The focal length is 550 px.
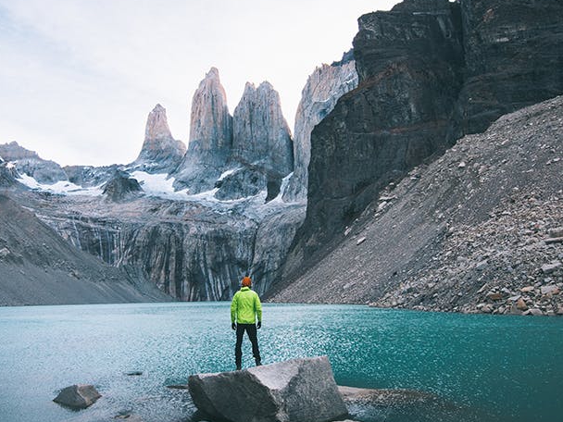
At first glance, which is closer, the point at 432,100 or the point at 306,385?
the point at 306,385

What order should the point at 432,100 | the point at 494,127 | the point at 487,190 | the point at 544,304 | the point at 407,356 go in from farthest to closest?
the point at 432,100 → the point at 494,127 → the point at 487,190 → the point at 544,304 → the point at 407,356

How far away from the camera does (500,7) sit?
237ft

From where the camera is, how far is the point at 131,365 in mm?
19336

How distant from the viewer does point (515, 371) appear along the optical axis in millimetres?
14950

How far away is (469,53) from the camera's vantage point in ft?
247

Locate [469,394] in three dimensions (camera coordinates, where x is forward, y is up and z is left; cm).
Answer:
(1279, -410, -417)

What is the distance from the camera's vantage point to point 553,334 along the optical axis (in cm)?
2104

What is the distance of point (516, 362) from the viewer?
1621 centimetres

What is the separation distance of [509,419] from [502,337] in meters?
11.4

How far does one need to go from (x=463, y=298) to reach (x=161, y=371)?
2149 cm

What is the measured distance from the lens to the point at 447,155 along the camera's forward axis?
6189 cm

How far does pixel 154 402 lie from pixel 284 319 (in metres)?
23.0

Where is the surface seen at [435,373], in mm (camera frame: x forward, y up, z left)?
(15555, -4431, -4191)

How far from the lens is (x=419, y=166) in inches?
2795

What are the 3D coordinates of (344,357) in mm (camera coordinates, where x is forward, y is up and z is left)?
(19241, -5008, -2144)

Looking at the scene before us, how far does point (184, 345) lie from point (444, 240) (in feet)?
87.0

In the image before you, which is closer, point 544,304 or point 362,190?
point 544,304

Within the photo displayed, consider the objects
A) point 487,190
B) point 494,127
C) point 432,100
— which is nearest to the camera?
point 487,190

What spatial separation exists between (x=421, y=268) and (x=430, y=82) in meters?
45.6

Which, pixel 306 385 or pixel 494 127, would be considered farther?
pixel 494 127

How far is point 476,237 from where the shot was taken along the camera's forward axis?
40940 millimetres

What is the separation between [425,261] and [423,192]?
52.6 feet
